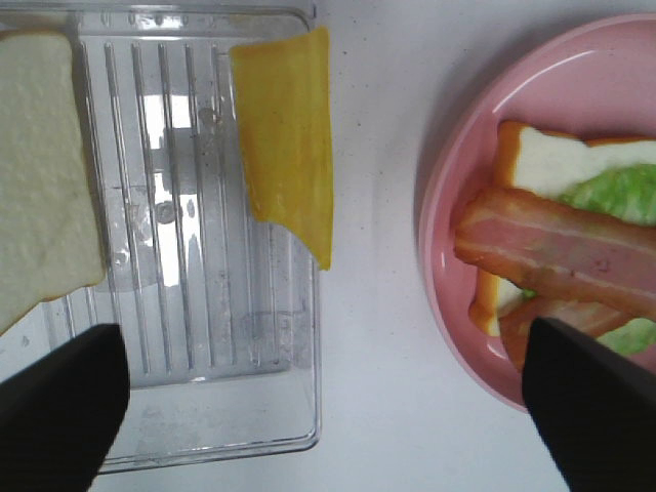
**Fingertips to the pink plate at (586, 84), what's the distance?
1) 5.7 inches
2) 8.4 inches**
2

